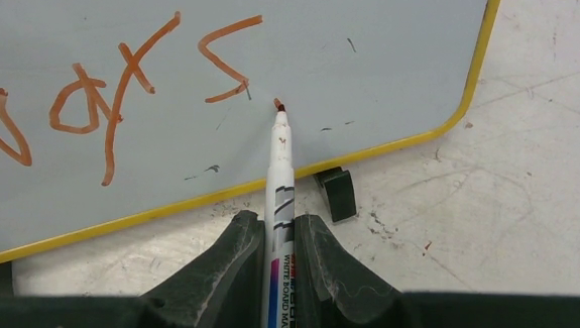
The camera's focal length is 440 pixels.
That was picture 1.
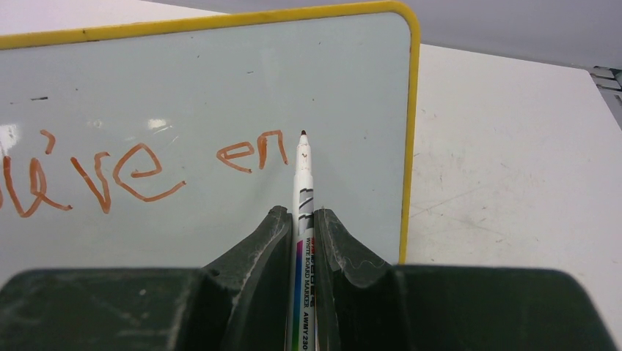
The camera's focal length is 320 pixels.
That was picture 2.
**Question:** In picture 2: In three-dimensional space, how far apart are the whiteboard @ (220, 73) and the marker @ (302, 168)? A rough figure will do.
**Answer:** 7 cm

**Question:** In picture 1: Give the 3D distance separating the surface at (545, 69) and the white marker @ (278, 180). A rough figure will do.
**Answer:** 22 cm

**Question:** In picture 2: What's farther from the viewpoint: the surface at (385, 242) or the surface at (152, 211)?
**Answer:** The surface at (385, 242)

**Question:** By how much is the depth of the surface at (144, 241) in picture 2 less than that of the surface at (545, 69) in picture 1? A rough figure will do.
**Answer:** 7 cm

